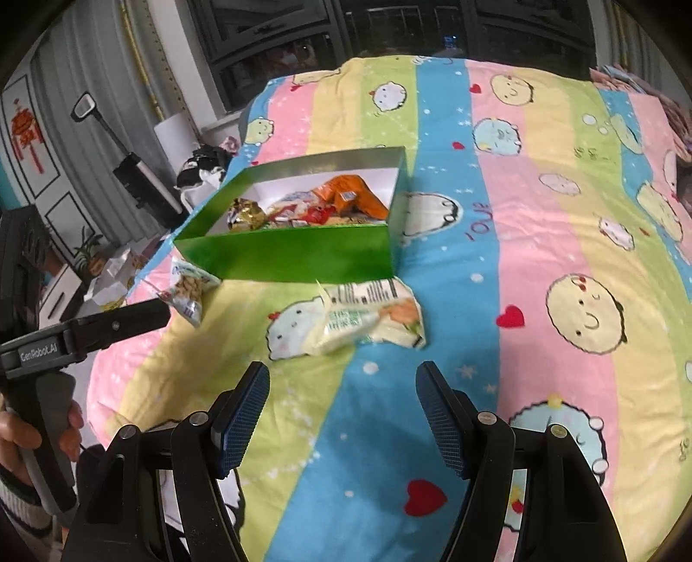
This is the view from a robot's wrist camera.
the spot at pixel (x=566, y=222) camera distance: 0.25 metres
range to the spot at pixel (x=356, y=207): 0.30 metres
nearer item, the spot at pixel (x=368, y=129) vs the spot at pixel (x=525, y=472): The spot at pixel (x=525, y=472)
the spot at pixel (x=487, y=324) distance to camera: 0.20 metres
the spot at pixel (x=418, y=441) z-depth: 0.15 metres
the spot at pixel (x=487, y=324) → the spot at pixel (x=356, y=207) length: 0.19 metres
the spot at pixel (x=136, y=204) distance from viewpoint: 1.00 metres
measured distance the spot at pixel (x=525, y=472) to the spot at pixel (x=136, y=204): 1.58 metres
